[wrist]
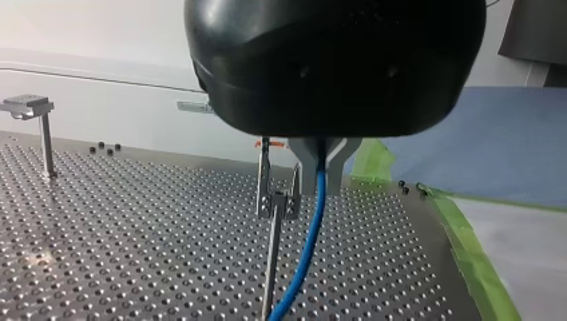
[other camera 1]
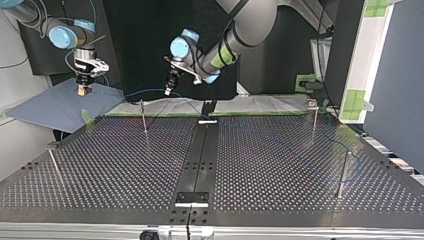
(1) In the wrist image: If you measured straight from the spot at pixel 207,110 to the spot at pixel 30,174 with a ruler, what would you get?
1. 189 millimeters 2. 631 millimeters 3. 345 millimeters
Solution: 2. 631 millimeters
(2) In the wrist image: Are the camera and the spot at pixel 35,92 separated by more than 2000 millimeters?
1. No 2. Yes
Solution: 1. No
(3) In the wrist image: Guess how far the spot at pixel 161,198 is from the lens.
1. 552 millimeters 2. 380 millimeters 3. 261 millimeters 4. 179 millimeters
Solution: 1. 552 millimeters
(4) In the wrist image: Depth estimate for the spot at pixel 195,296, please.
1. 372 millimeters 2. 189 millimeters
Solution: 1. 372 millimeters
